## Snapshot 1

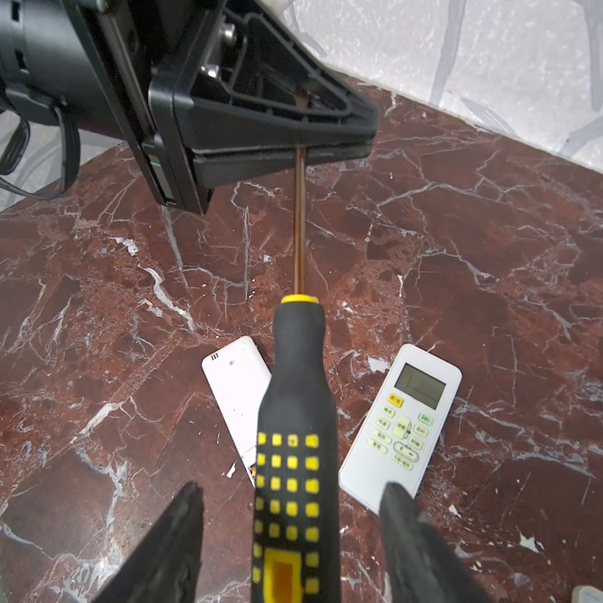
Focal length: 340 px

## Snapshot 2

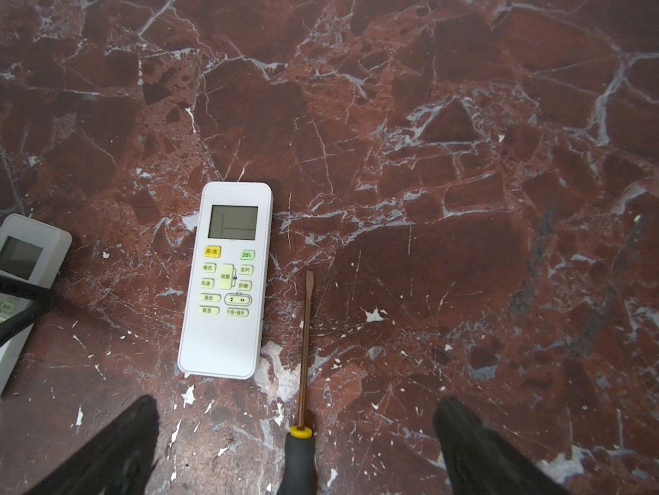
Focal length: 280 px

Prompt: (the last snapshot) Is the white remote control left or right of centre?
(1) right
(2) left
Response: 2

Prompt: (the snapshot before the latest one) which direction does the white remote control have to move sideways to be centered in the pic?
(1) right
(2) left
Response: 2

